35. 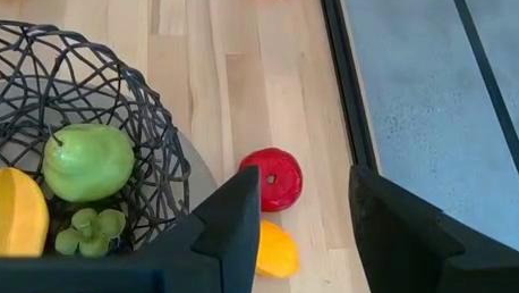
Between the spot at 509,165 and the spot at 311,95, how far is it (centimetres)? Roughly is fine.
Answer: 140cm.
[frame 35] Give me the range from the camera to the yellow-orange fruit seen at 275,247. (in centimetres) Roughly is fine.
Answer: 36cm.
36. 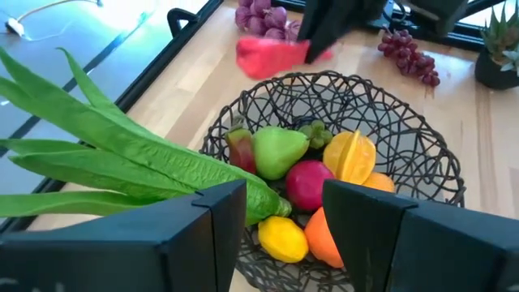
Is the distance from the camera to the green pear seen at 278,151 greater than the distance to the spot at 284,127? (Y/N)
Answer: N.
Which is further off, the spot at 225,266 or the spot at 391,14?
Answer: The spot at 391,14.
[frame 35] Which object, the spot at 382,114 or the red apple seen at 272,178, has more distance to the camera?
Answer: The spot at 382,114.
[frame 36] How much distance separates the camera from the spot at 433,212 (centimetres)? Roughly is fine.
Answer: 6cm.
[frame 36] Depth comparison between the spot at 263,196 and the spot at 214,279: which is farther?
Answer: The spot at 263,196.
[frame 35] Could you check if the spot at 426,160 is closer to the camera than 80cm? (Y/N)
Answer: N.
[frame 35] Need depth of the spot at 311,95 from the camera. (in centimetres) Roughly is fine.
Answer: 48cm.
